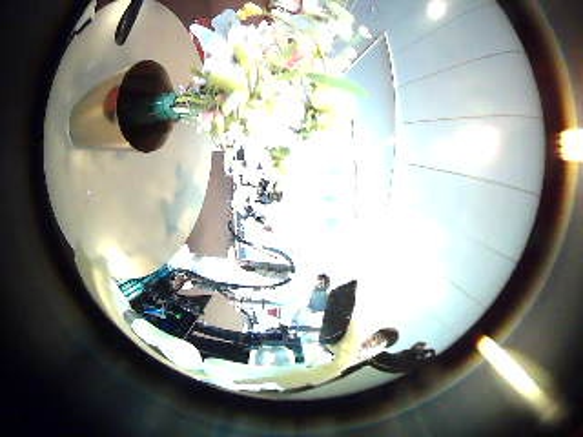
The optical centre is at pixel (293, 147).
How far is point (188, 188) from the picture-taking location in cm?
51.5

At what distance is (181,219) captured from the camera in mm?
435

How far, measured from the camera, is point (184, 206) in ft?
1.552

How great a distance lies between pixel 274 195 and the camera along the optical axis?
19.15 inches

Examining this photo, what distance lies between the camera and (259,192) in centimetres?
44.8

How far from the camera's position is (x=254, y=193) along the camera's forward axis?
436mm
